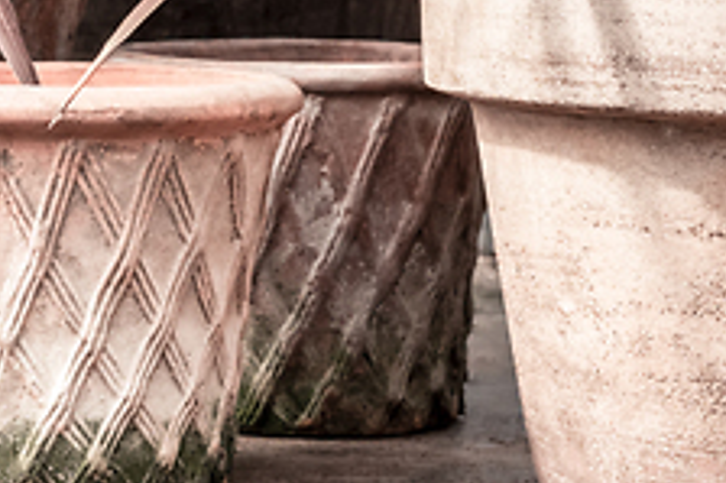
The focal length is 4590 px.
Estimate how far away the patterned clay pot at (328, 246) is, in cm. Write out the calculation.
Edge pixels: (308, 40), (308, 436)
Actual span: about 17.3 cm
Span in pixels = 436 - 40 = 396 px
Distance from the camera = focal length * actual span / span in pixels = 4590 * 17.3 / 396 = 200.5 cm
